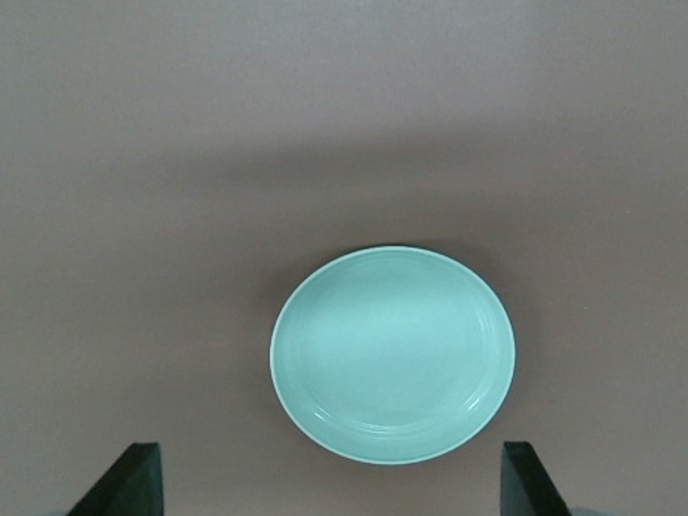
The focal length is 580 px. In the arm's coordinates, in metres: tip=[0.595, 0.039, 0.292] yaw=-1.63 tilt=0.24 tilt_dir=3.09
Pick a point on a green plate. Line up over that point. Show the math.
Green plate: at (392, 356)
Going straight down, the gripper lands at: (354, 192)
Offset right in the image ≈ 0.028 m
Offset up in the image ≈ -0.140 m
Image right, in the arm's axes = (cos(yaw), sin(yaw)) = (cos(-1.63), sin(-1.63)) = (-0.059, -0.998)
Image up, in the arm's axes = (-sin(yaw), cos(yaw)) = (0.998, -0.059)
Move = offset right × image right + offset up × image up = 0.028 × (-0.059, -0.998) + (-0.140) × (0.998, -0.059) = (-0.141, -0.020) m
Goal = tip + move = (0.595, 0.039) + (-0.141, -0.020) = (0.454, 0.019) m
Distance to move = √((-0.141)² + (-0.020)²) = 0.142 m
Lined up to begin with (within 0.02 m)? 0.142 ≥ 0.02, so no
